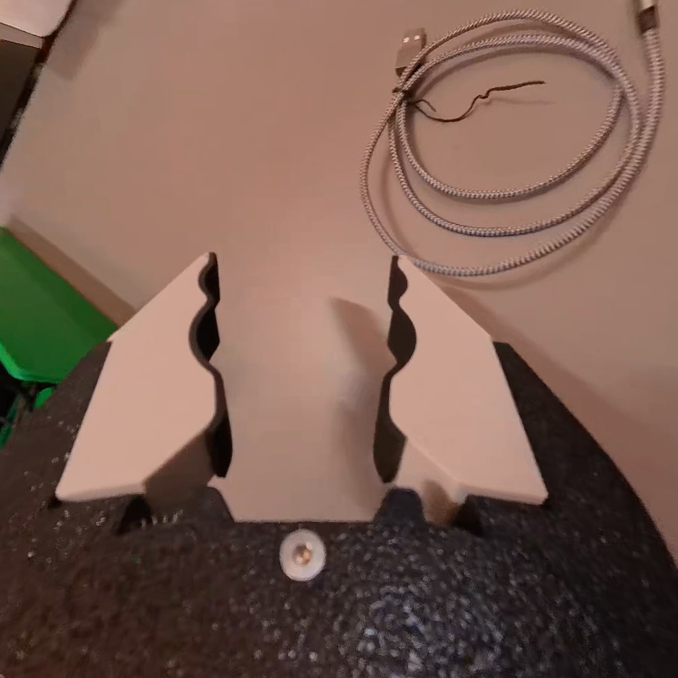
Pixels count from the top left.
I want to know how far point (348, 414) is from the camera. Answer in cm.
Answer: approximately 20.7 centimeters
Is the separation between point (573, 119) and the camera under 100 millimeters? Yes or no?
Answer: no
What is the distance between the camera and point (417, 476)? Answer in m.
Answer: approximately 0.073 meters
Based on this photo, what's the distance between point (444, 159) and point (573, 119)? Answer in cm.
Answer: approximately 5.8 centimeters
